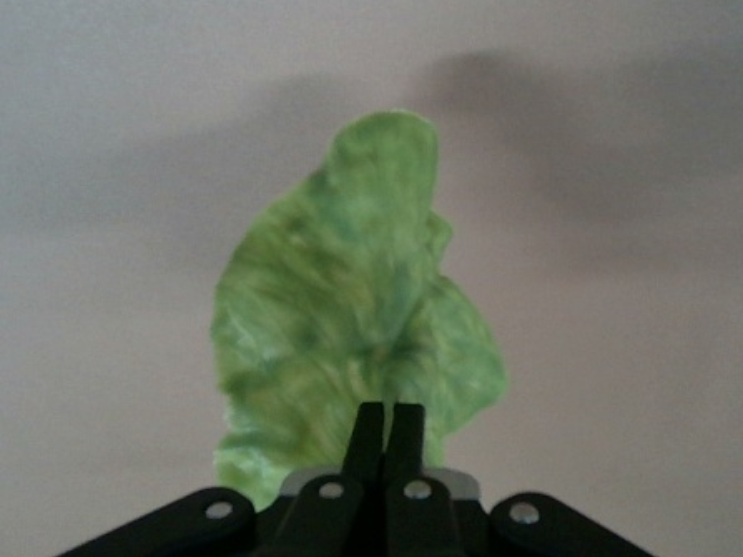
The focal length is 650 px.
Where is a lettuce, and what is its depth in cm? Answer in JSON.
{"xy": [338, 311], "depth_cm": 16.3}
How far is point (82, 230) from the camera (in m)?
0.306
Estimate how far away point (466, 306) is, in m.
0.172
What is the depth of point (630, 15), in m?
0.244
